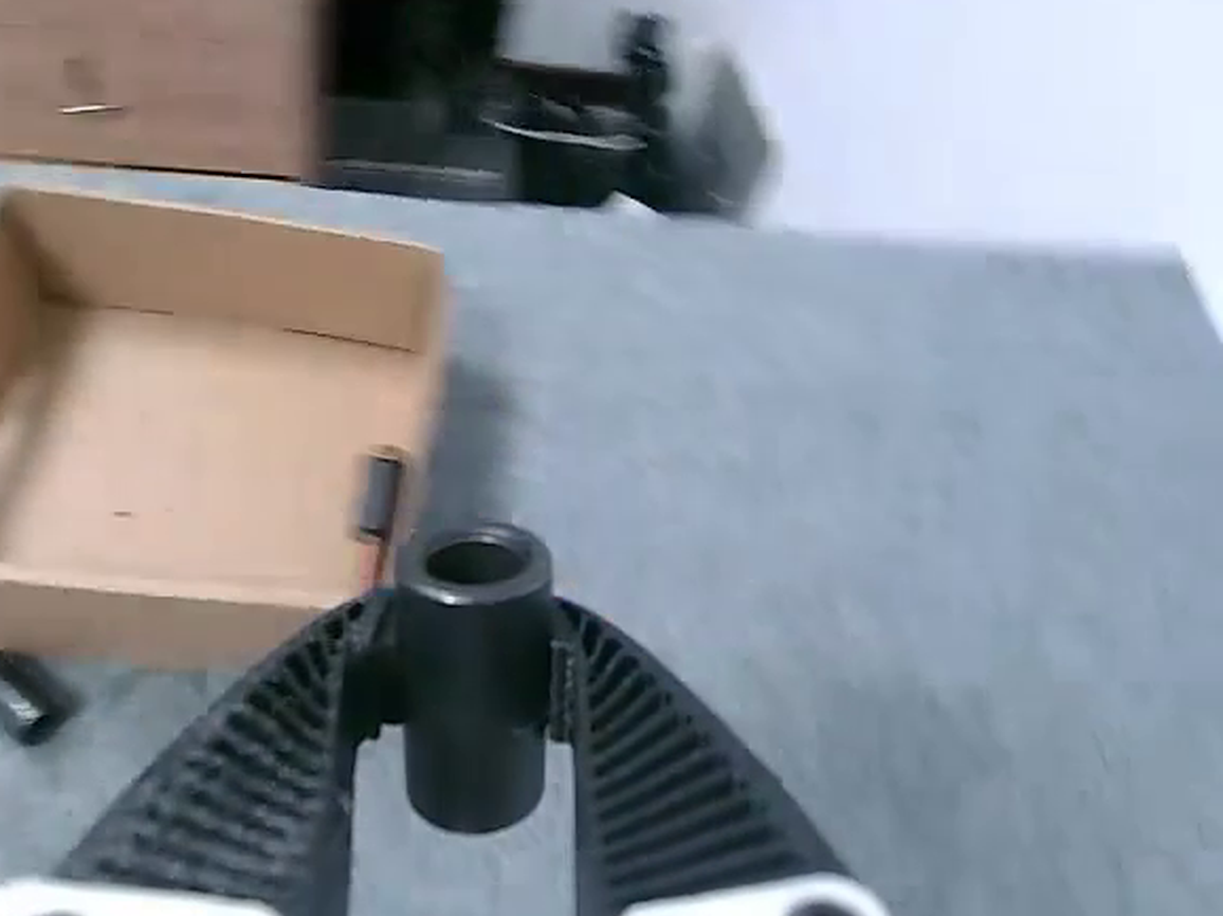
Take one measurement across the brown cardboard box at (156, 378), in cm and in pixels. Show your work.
Actual size ≈ 19.6 cm
Edge pixels: (125, 659), (175, 207)
Size in pixels = sqrt((175 - 125)^2 + (659 - 207)^2) = 455 px
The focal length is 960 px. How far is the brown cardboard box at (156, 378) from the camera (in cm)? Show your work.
Depth = focal length * actual size / size in pixels = 960 * 19.6 / 455 = 41.4 cm
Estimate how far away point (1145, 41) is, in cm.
56.7
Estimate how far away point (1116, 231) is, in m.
0.602
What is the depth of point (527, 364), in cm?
47.9
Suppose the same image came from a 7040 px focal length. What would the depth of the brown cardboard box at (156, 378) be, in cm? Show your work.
Depth = focal length * actual size / size in pixels = 7040 * 19.6 / 455 = 303.3 cm
